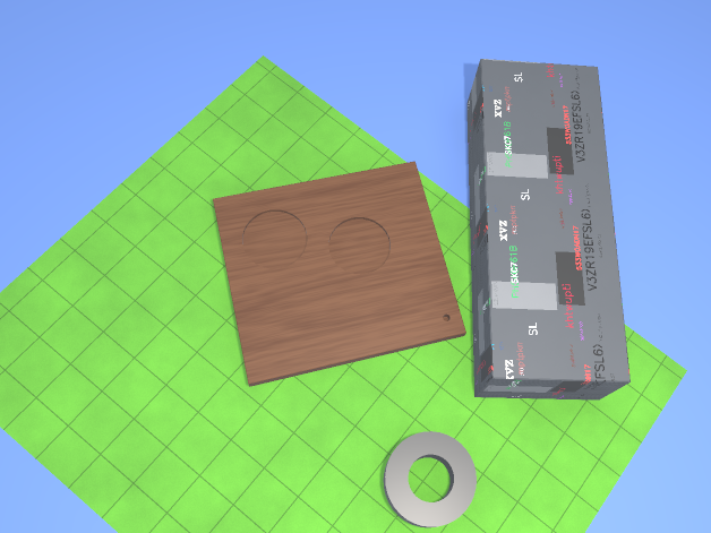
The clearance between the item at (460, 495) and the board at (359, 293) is 6 centimetres.
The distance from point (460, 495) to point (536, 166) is 24 centimetres.
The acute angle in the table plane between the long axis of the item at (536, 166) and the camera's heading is 3°.
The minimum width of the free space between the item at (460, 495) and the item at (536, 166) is 4 centimetres.
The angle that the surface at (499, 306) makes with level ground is 0°.
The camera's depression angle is 69°.
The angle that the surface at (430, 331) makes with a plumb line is 90°.
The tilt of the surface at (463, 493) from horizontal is 0°.
